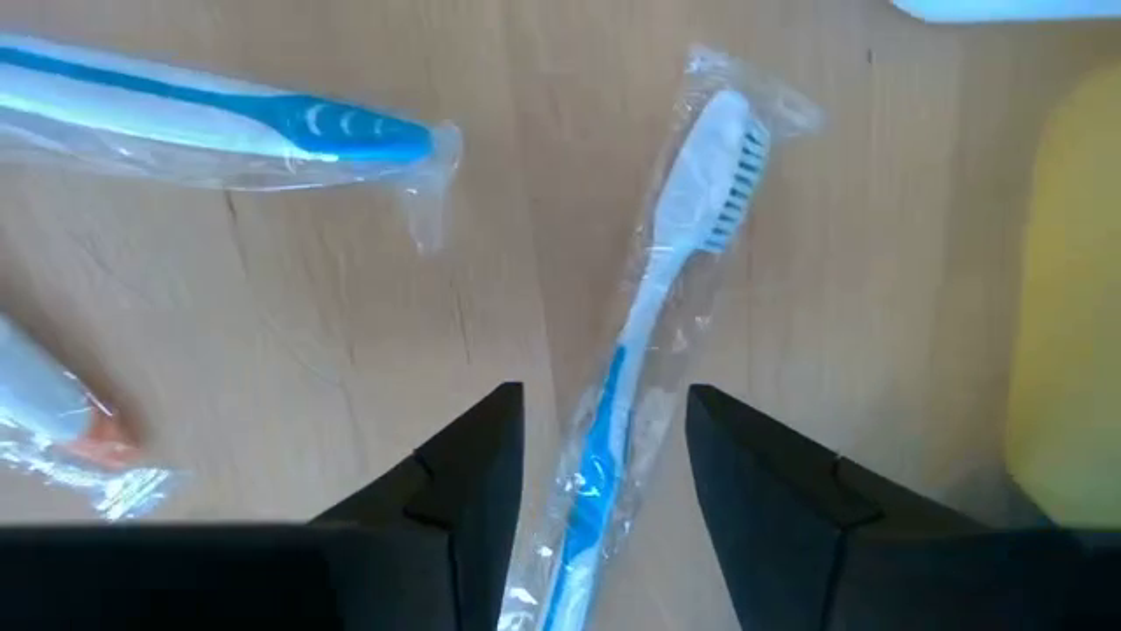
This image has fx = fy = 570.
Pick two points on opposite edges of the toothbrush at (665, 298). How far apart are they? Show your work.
Actual size ≈ 12.7 cm
Edges: (553, 582), (745, 98)
Size in pixels = sqrt((745 - 553)^2 + (582 - 98)^2) = 521 px
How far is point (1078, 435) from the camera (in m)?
0.12
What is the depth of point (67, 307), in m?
0.12
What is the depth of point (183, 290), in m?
0.12
